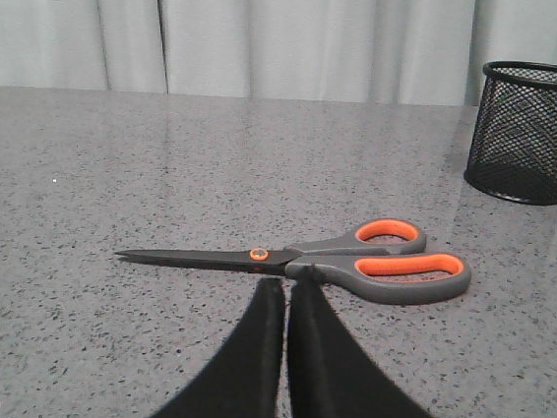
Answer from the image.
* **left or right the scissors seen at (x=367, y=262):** right
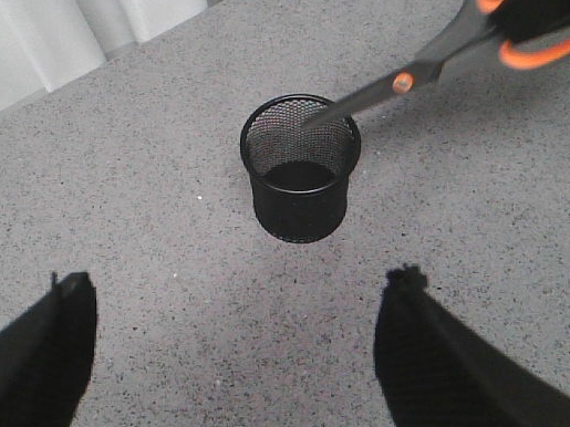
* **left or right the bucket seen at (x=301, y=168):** right
